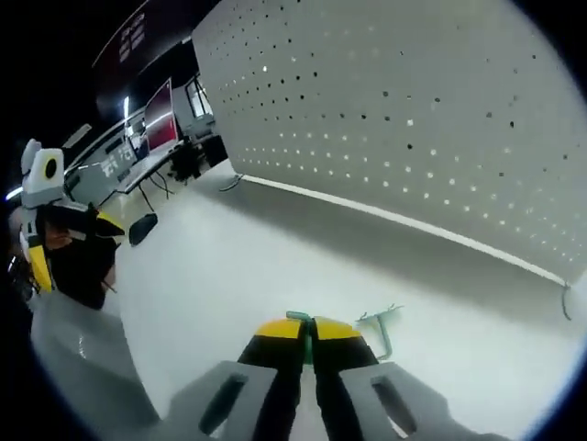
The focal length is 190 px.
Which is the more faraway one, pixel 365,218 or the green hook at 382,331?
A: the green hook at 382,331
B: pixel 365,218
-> B
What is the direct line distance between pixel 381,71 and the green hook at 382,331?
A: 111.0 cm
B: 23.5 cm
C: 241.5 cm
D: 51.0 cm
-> B
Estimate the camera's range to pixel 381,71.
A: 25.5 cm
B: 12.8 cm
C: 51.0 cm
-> B
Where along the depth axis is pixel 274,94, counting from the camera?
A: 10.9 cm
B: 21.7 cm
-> B
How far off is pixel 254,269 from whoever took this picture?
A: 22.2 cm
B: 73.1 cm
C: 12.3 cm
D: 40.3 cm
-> A
